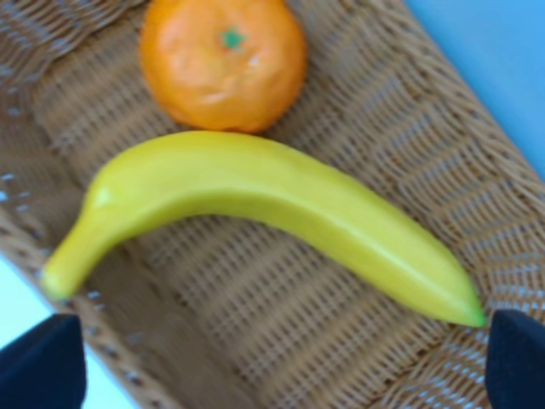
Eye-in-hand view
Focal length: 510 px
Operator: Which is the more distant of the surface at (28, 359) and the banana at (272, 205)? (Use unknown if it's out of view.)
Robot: The banana at (272, 205).
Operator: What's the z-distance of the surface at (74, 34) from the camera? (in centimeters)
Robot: Roughly 25.2 centimeters.
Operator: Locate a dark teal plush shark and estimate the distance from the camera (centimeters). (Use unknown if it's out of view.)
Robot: unknown
